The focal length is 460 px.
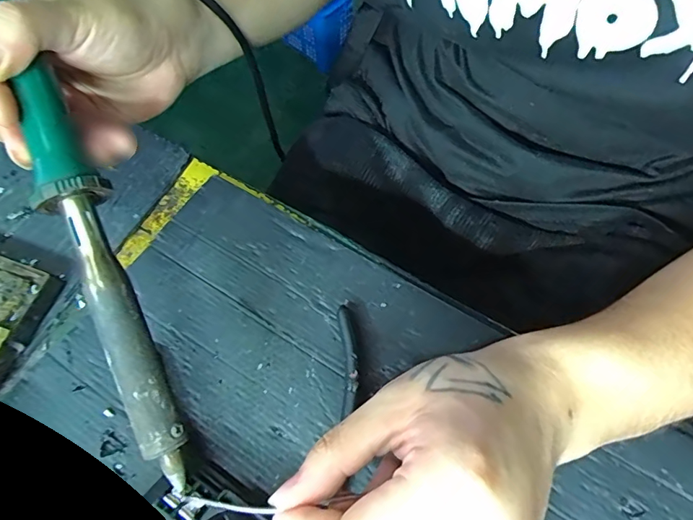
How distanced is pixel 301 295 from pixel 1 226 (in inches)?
8.19

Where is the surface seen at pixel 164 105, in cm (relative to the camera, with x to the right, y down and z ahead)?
(-11.3, -9.7, 28.0)

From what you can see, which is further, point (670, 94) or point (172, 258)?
point (172, 258)

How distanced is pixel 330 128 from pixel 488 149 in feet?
0.483

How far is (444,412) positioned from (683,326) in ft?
0.421

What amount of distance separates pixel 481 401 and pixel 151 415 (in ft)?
0.454

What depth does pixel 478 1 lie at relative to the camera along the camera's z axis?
240 mm

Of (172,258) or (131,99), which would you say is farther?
(172,258)

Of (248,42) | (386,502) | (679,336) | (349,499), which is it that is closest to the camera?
(386,502)

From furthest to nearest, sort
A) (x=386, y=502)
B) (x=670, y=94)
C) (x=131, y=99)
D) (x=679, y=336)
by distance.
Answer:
1. (x=131, y=99)
2. (x=670, y=94)
3. (x=679, y=336)
4. (x=386, y=502)

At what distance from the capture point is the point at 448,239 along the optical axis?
372 millimetres

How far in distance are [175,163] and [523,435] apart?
0.270 meters

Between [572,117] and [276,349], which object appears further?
[572,117]

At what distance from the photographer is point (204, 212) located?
298mm

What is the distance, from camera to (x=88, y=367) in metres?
0.263

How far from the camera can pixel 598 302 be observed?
322 millimetres

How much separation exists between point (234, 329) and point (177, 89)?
15.2 centimetres

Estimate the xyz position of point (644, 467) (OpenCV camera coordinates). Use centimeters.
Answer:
(14.8, 10.3, 23.7)

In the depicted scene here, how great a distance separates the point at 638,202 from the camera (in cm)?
34.5

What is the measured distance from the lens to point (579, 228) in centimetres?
34.6

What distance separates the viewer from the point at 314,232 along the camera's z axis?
11.47 inches

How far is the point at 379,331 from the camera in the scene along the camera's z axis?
0.878 ft

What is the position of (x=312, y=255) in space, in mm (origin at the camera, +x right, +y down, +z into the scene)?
(-21, -3, 286)
